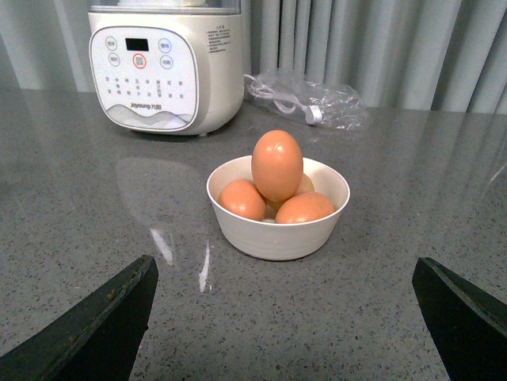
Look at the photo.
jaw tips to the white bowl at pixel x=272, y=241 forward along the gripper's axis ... 4.2 inches
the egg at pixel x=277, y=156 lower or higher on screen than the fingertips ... higher
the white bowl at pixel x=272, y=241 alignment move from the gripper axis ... right 0.2 inches / down 3.0 inches
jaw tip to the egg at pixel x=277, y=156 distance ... 6.0 inches
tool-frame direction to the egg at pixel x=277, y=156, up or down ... down
